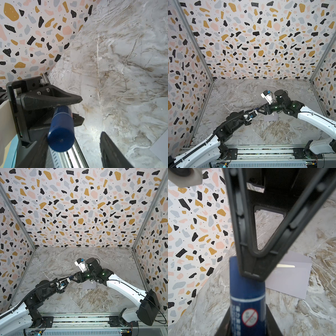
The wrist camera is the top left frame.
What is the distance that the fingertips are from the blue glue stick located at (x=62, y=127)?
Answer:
1.8cm
